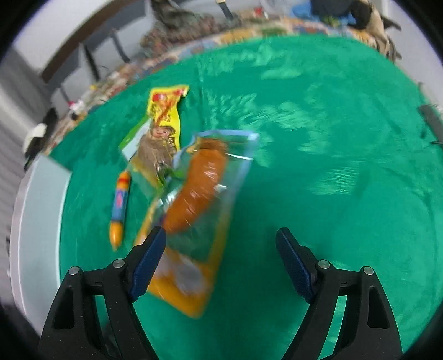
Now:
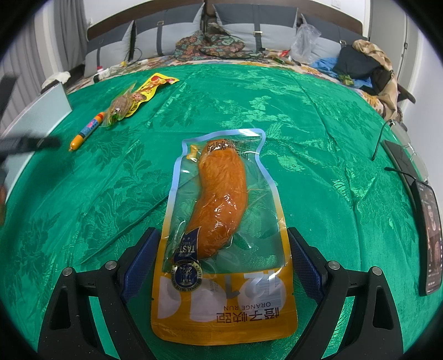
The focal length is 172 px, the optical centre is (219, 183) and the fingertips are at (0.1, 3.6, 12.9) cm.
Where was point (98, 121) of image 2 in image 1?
[126, 191]
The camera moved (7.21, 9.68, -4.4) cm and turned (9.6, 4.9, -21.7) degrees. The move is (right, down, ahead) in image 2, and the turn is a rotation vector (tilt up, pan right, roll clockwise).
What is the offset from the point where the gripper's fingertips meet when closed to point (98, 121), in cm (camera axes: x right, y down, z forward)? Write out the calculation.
Match in image 1: (126, 191)
Lens distortion: too large to triangulate
Depth ≈ 22.2 cm
Right of the camera ≈ -20.4 cm
Down from the camera ≈ -10.3 cm
From the fingertips = (right, down, depth) − fingertips = (-20.4, -10.3, 22.2) − (0.1, 3.6, 12.9) = (-20.5, -13.9, 9.3) cm
Is that point where the fingertips would close? no
